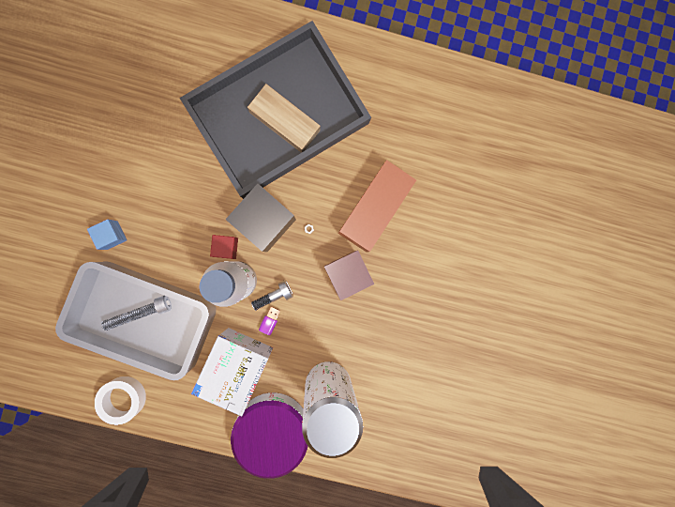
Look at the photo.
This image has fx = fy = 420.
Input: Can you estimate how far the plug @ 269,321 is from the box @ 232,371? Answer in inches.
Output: around 2.8 in
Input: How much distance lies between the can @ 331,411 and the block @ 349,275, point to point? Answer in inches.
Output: around 5.8 in
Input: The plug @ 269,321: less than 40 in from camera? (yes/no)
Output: yes
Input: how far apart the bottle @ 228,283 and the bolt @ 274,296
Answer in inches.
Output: around 3.9 in
